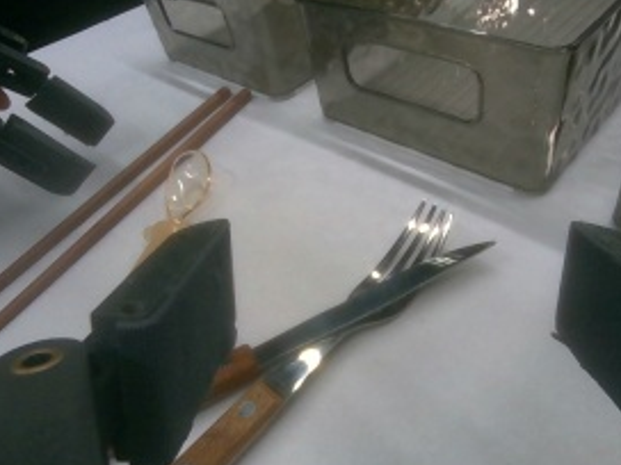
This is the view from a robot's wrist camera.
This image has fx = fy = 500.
From this vantage point, how far off is pixel <402, 219>? No need to be exact.
0.24 metres
Need the farther of pixel <332, 370> and pixel <270, 67> from the camera.
pixel <270, 67>
the depth at pixel <341, 402>? No need to be exact.
0.18 metres
Say the depth of pixel <142, 345>. No need to be exact.
0.07 metres
Can you tell how far pixel <309, 336> is from the camera? No need to be exact.
0.20 metres
